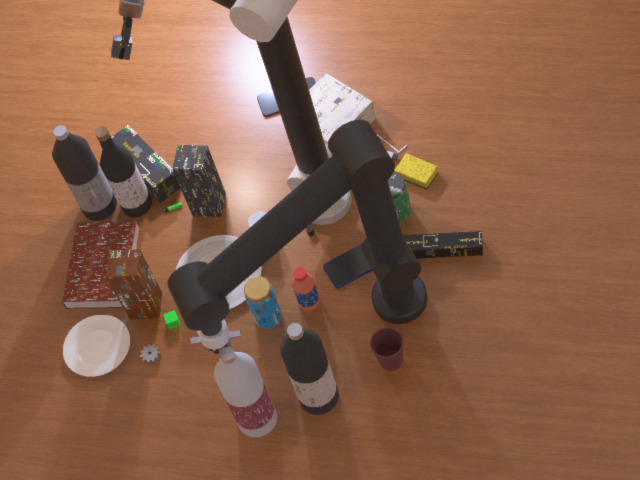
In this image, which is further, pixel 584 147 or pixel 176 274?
pixel 584 147

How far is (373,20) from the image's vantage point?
3.552 m

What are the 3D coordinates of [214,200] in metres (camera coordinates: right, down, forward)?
(-0.247, -0.092, 3.244)

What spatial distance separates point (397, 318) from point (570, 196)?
50.5 centimetres

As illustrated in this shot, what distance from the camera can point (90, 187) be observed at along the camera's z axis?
324.3cm

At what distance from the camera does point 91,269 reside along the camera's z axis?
324.4 cm

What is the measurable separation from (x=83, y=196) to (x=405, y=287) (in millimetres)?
813

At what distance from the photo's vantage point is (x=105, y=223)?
330.7cm

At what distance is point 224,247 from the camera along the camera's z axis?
3.247 metres

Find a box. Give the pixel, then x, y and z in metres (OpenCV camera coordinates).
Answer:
[446,244], at (0.285, 0.010, 3.124)

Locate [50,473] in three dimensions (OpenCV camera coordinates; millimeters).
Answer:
(-587, 508, 3021)

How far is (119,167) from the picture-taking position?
3180 millimetres

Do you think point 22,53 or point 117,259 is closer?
point 117,259

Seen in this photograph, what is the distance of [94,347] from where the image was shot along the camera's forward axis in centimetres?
316.6

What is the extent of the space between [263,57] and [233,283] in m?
0.464

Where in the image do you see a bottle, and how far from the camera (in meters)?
(309, 370), 2.818 meters

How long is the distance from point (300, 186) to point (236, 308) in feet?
1.979

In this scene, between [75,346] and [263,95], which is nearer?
[75,346]

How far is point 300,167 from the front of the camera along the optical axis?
311.1cm
